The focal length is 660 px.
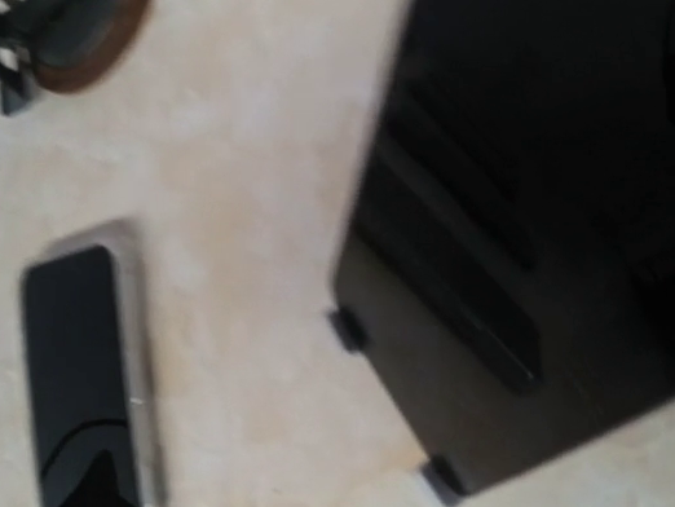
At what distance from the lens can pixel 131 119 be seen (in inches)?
10.41

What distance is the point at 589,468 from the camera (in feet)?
0.543

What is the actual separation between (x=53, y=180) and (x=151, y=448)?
0.134 m

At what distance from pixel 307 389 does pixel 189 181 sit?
9.1cm

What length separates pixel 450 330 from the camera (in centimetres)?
12.2

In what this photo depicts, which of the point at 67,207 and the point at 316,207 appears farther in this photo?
the point at 67,207

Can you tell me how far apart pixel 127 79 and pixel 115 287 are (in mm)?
91

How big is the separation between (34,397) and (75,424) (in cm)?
3.0

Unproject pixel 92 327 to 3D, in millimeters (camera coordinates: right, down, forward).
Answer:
(-97, 30, 250)

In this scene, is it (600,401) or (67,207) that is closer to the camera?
(600,401)

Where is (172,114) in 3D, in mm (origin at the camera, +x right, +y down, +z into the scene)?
(-65, -55, 252)

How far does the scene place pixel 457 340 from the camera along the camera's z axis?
0.122 metres

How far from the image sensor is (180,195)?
0.808 ft

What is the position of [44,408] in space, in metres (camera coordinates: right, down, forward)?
(-0.126, 0.067, 0.265)

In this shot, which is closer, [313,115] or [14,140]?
[313,115]

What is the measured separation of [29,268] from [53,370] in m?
0.048

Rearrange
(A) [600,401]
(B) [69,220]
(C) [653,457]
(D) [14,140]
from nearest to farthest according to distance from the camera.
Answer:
(A) [600,401], (C) [653,457], (B) [69,220], (D) [14,140]

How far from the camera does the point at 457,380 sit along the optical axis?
13.3 cm

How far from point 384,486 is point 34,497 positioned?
0.604ft

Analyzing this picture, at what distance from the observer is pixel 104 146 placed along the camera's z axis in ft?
0.891

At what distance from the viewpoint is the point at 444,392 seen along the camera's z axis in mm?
143

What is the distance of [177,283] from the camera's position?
243 mm

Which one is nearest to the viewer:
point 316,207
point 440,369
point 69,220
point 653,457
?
point 440,369
